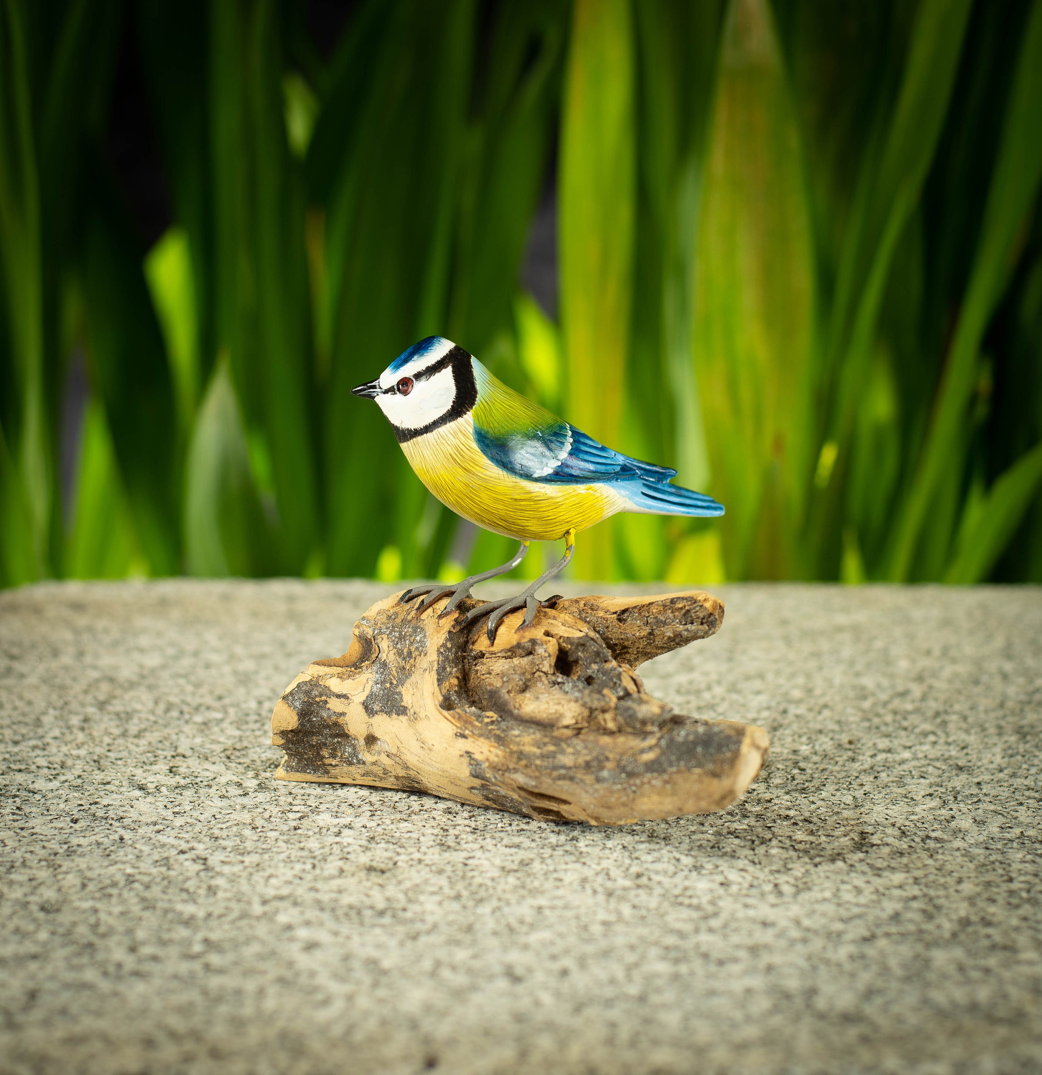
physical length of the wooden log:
129 mm
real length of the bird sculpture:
102 mm
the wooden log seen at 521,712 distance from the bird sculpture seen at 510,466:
66 mm
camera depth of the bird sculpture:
384 mm
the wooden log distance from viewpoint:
377 mm
